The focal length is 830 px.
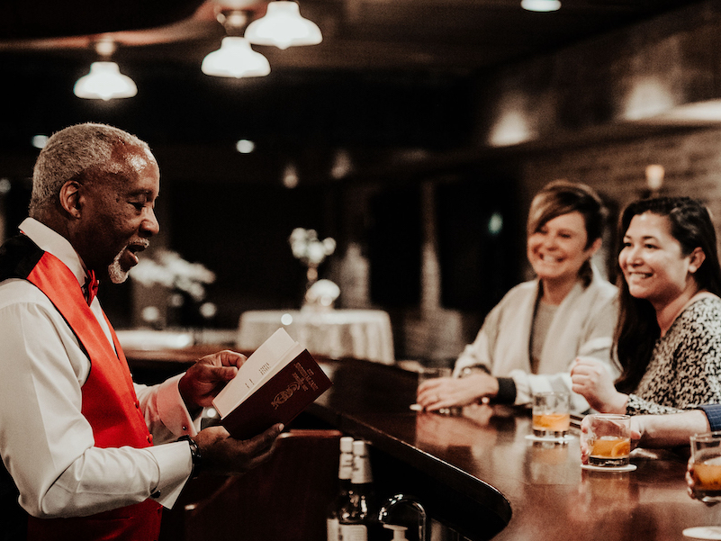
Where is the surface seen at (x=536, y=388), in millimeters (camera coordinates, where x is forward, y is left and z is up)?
(2483, -530, -355)

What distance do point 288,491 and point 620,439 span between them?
103 centimetres

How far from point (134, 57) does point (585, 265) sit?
199 inches

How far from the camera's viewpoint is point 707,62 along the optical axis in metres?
4.87

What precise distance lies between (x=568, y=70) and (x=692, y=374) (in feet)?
15.3

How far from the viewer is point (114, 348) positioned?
72.3 inches

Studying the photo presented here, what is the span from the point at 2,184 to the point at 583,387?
1066 cm

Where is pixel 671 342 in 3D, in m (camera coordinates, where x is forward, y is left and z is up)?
(2.11, -0.79, -0.18)

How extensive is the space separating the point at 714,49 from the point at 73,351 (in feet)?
14.5

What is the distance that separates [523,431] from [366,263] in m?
9.84

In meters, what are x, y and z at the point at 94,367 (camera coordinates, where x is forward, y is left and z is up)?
(1.59, 0.51, -0.19)

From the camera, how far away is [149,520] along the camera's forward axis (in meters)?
1.79

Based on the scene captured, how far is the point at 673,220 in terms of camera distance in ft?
7.21

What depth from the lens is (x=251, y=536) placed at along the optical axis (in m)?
2.35

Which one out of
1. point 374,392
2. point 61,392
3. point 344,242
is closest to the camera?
point 61,392

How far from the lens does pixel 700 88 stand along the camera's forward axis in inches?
193

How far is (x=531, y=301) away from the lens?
3050 millimetres

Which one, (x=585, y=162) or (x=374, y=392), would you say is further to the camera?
(x=585, y=162)

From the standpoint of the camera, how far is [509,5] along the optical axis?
5228 millimetres

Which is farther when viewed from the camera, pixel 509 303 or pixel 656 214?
pixel 509 303

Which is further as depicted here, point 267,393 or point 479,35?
point 479,35

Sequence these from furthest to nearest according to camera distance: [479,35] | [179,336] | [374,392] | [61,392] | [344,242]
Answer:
[344,242]
[179,336]
[479,35]
[374,392]
[61,392]

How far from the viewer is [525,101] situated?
679 centimetres
